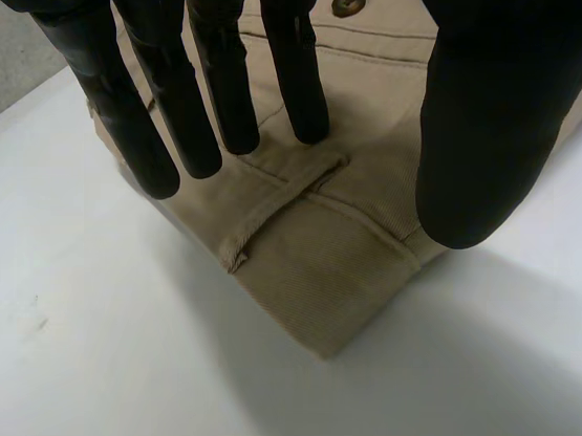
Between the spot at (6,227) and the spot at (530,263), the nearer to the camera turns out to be the spot at (530,263).
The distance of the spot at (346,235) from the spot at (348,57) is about 87 mm.
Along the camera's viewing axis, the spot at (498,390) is 104 mm out.
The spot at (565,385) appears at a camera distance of 102 mm.
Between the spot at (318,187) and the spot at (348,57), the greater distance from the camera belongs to the spot at (348,57).
